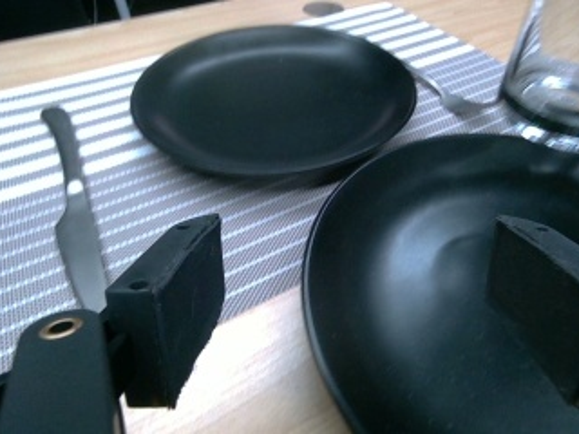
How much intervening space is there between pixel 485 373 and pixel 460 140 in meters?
0.14

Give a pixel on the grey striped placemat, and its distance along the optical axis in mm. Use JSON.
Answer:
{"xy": [17, 181], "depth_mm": 275}

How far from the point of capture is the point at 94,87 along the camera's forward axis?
357mm

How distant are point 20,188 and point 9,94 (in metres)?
0.13

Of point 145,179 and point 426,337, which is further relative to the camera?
point 145,179

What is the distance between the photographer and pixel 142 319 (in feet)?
0.22

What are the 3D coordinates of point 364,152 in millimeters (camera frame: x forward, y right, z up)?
(242, 47, 40)

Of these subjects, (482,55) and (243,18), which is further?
(243,18)

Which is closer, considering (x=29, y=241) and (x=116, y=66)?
(x=29, y=241)

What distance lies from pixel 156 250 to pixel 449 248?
165 mm

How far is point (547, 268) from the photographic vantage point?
7.5 centimetres

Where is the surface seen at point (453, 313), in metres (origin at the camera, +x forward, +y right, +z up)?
(0.177, 0.077, -0.045)

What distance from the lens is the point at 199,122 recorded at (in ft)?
0.98

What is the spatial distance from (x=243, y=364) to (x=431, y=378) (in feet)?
0.28

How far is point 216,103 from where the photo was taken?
1.035 ft

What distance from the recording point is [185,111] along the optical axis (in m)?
0.31

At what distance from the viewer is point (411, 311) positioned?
0.18 metres

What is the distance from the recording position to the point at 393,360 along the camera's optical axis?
16.0 cm
